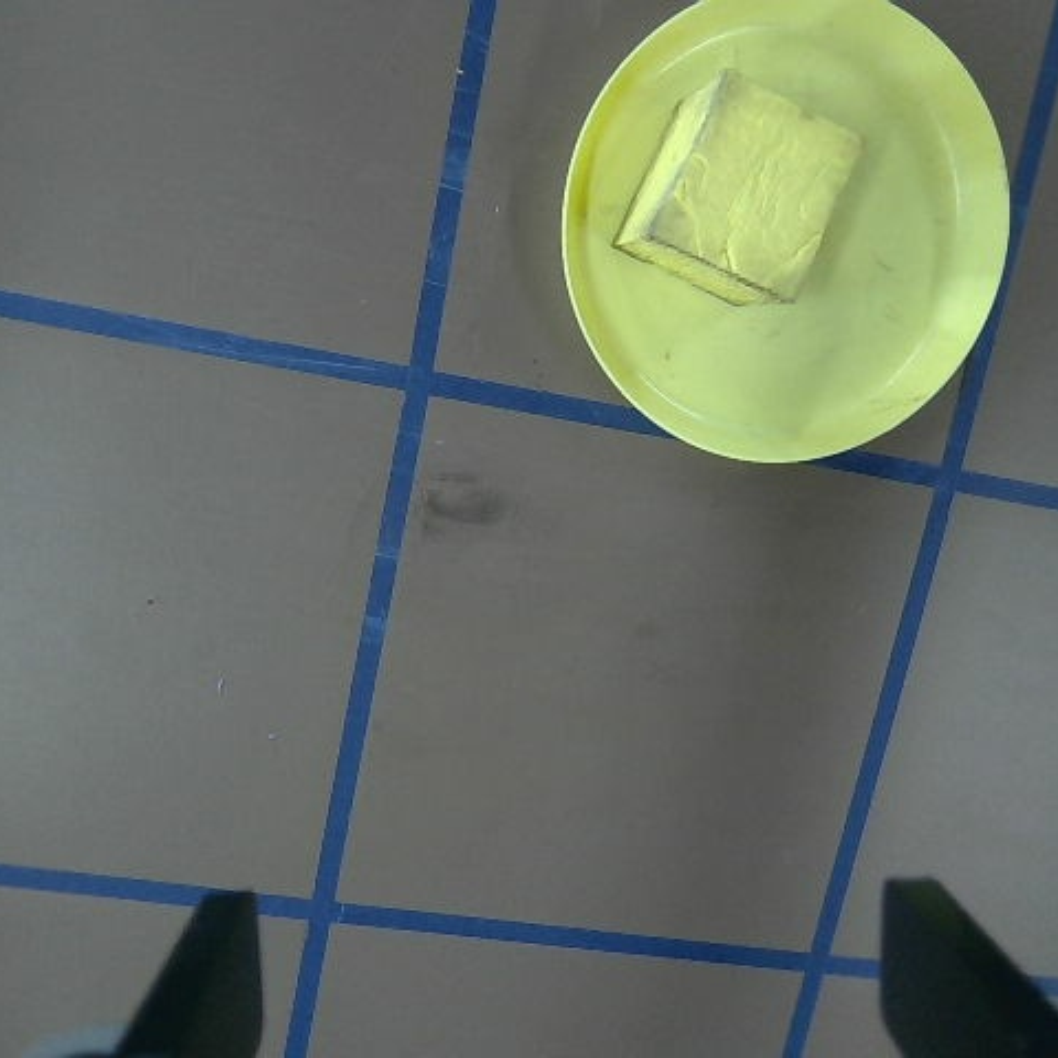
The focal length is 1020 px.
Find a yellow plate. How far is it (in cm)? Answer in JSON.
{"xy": [768, 384], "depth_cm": 42.9}
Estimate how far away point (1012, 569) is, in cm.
46.2
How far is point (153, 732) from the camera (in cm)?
43.0
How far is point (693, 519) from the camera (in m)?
0.440
